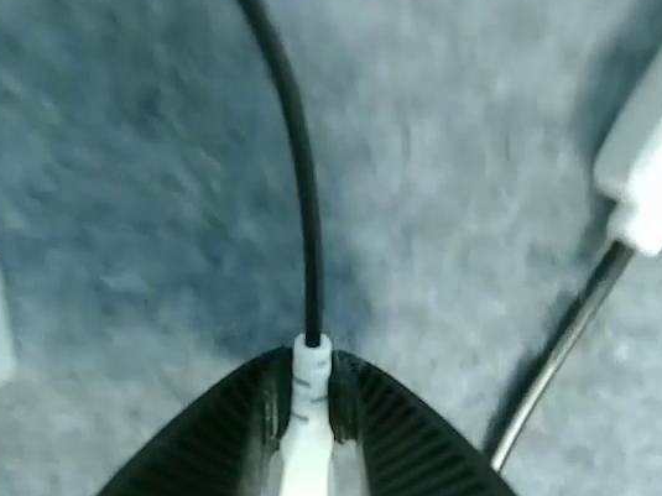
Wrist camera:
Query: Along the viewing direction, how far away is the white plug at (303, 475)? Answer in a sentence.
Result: The photo places the white plug at (303, 475) at a depth of 116mm.
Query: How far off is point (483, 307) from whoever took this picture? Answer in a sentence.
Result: Point (483, 307) is at a depth of 123mm.
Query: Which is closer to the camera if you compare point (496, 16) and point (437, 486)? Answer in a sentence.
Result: Between point (496, 16) and point (437, 486), the one more in the foreground is point (437, 486).
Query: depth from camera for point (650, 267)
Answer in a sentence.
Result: In camera coordinates, point (650, 267) has a depth of 122mm.
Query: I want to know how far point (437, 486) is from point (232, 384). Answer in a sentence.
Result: The 3D distance between point (437, 486) and point (232, 384) comes to 43mm.
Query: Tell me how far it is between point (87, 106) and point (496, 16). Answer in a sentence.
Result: Measured point to point, point (87, 106) and point (496, 16) are 84mm apart.
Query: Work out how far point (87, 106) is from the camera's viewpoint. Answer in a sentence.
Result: The camera is separated from point (87, 106) by 115mm.
